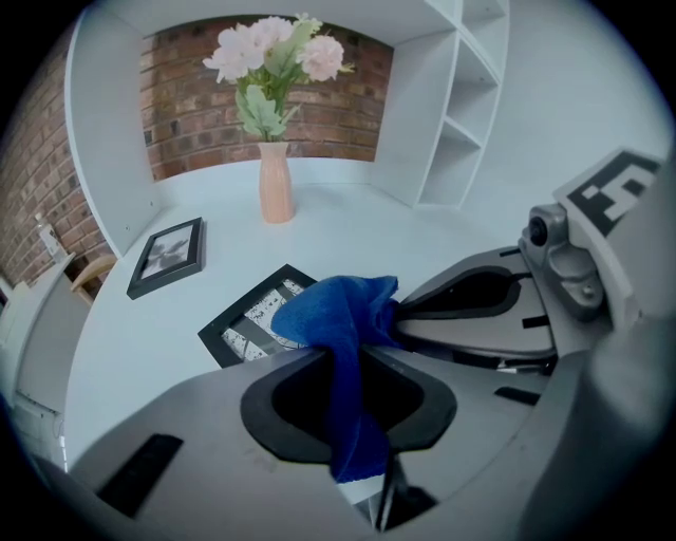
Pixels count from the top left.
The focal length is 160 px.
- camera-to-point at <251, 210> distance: 0.294 m
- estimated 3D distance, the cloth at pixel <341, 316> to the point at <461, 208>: 0.695 m
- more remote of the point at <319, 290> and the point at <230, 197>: the point at <230, 197>
